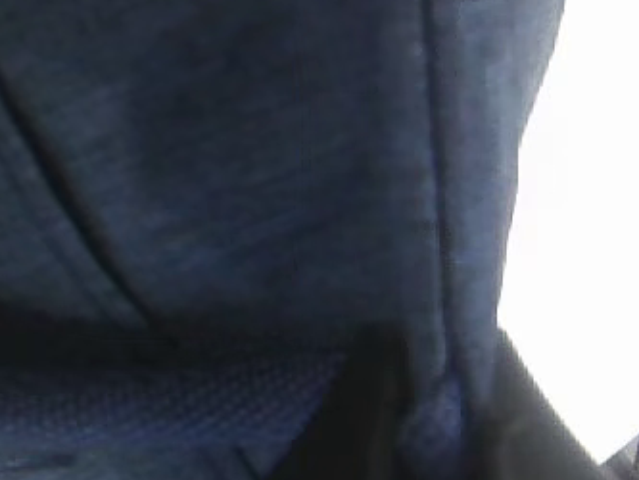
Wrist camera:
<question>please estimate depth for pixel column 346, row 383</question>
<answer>10.4 cm</answer>
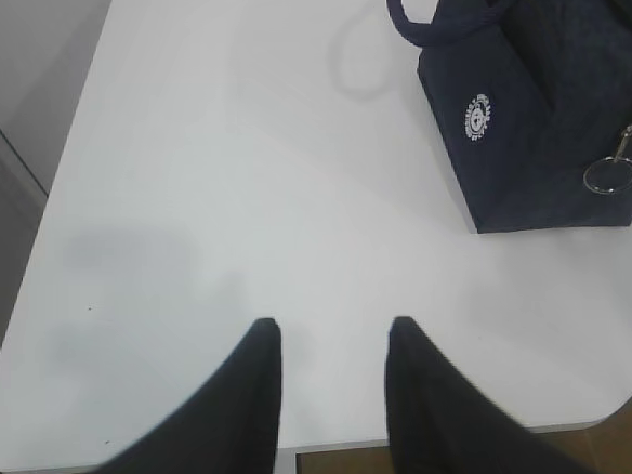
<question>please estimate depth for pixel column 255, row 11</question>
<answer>61.5 cm</answer>
